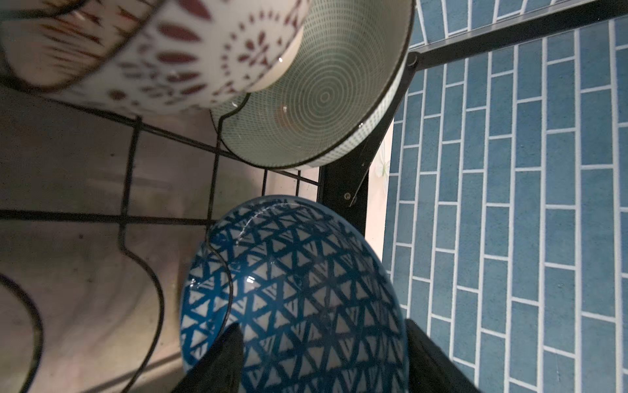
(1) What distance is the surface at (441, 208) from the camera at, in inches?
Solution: 18in
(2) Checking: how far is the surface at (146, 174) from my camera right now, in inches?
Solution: 4in
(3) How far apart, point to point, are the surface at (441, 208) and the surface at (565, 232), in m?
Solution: 0.18m
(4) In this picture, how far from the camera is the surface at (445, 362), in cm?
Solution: 7cm
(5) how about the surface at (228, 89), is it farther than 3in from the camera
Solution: No
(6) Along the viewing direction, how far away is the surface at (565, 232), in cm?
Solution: 36cm
